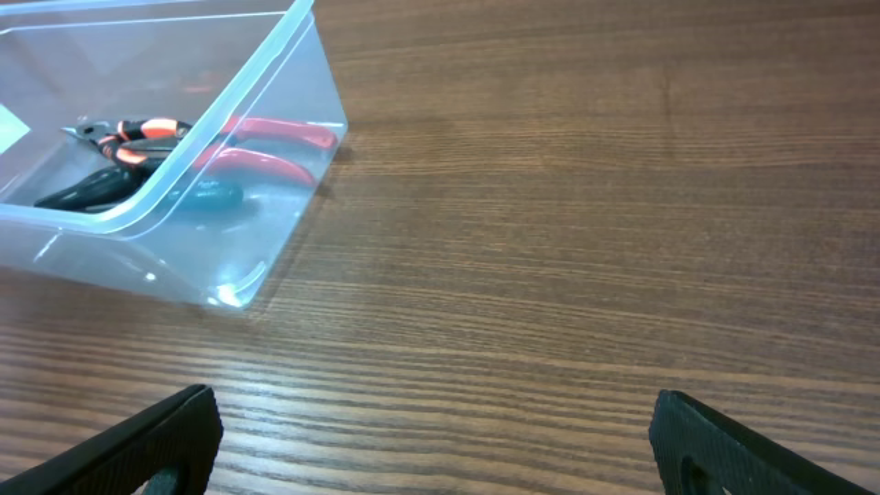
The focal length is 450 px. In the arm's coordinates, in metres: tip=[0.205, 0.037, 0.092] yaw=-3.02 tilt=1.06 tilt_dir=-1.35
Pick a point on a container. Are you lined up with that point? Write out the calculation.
Container: at (206, 62)
Where the gripper would land if lowered vertically: (482, 483)
Error right in the picture ≈ -0.190 m
Error up in the picture ≈ 0.281 m
Picture right, in the arm's axes = (cos(yaw), sin(yaw)) = (cos(-3.02), sin(-3.02)) = (-0.993, -0.121)
Picture up, in the arm's axes = (-sin(yaw), cos(yaw)) = (0.121, -0.993)
Move = error right × picture right + error up × picture up = -0.190 × (-0.993, -0.121) + 0.281 × (0.121, -0.993) = (0.223, -0.256) m
Target = tip + move = (0.205, 0.037) + (0.223, -0.256) = (0.428, -0.219) m
Distance to move = √(0.223² + (-0.256)²) = 0.340 m
Lined up (within 0.02 m)? 0.340 ≥ 0.02, so no
